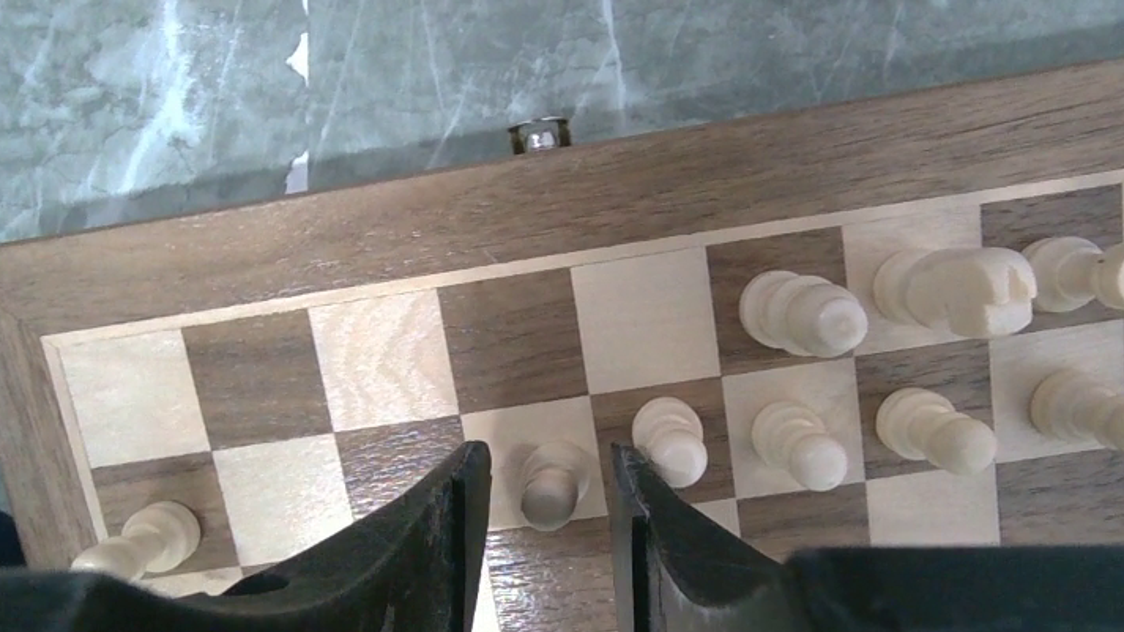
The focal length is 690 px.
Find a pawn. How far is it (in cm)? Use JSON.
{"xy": [927, 432], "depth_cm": 14.1}
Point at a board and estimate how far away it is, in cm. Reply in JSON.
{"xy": [240, 361], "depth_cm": 16.0}
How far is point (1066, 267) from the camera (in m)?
0.139
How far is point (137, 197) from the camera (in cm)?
17.8
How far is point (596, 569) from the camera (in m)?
0.167
